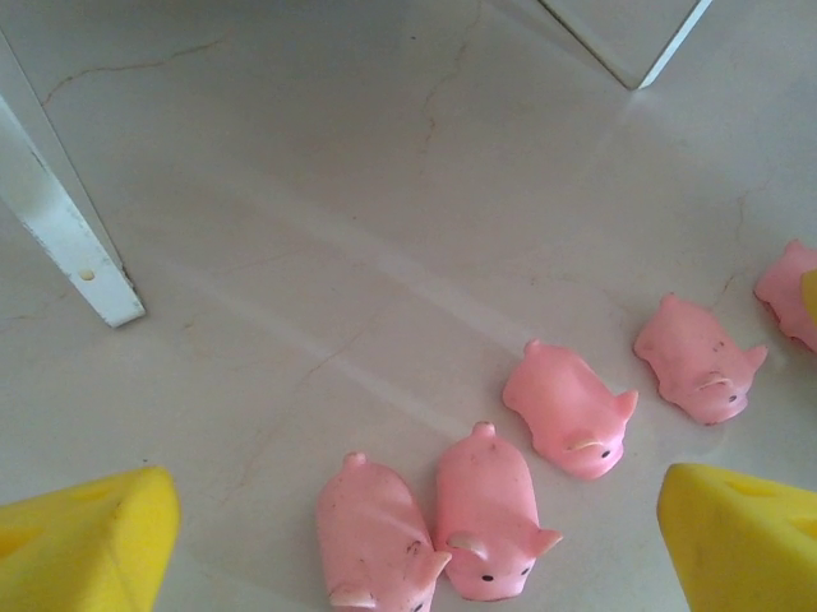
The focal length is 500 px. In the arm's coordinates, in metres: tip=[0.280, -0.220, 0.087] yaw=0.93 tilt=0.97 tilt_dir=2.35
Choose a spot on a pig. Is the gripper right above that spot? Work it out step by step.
Pig: pixel (384, 566)
Spot straight below the gripper: (380, 519)
Gap right in the picture: about 0.001 m
Gap up in the picture: about -0.012 m
Picture right, in the arm's axes = (cos(yaw), sin(yaw)) = (cos(0.93), sin(0.93)) = (0.598, 0.802)
Picture up, in the arm's axes = (-sin(yaw), cos(yaw)) = (-0.802, 0.598)
Move = gap right * picture right + gap up * picture up = 0.001 * (0.598, 0.802) + (-0.012) * (-0.802, 0.598) = (0.010, -0.006) m
Target = tip + move = (0.280, -0.220) + (0.010, -0.006) = (0.290, -0.226) m
Distance to move = sqrt(0.010^2 + (-0.006)^2) = 0.012 m
Lined up (within 0.02 m)? 0.012 < 0.02, so yes
